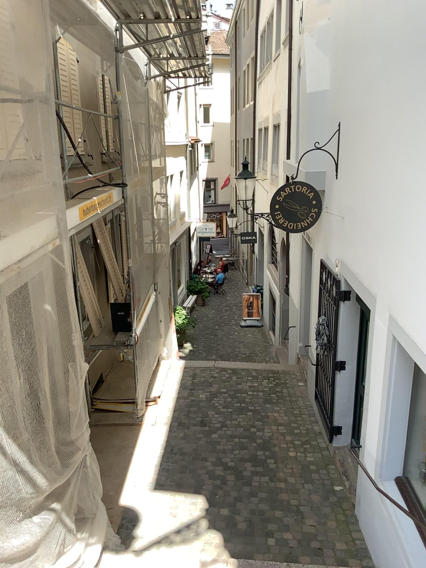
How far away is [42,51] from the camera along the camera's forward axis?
299 centimetres

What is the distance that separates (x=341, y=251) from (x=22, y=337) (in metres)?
3.30

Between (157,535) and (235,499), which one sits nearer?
(157,535)

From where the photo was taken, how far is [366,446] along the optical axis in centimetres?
420

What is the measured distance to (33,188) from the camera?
277 cm

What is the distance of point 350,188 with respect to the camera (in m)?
4.48

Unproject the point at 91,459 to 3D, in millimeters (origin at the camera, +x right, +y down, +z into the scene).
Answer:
(-1058, 1523, 4070)

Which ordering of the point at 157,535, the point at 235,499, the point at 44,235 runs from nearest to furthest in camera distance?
the point at 44,235 → the point at 157,535 → the point at 235,499

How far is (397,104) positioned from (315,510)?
3.76m

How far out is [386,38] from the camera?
3.48 m

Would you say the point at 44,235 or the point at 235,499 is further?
the point at 235,499

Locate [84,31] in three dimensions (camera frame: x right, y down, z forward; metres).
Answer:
(-1.16, -2.25, 4.23)

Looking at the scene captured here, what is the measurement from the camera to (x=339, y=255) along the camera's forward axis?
193 inches

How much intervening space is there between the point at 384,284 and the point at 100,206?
2760mm

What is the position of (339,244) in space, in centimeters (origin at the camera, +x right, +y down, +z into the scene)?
(130, -40, 490)

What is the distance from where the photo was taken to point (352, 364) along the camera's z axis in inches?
180

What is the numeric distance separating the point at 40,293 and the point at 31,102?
3.69 feet

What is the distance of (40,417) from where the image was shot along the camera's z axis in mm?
2895

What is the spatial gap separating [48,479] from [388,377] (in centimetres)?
252

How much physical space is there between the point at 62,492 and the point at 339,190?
372 cm

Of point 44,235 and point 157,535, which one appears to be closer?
point 44,235

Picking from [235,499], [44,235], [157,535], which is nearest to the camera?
[44,235]

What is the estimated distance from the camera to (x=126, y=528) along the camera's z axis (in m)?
4.37
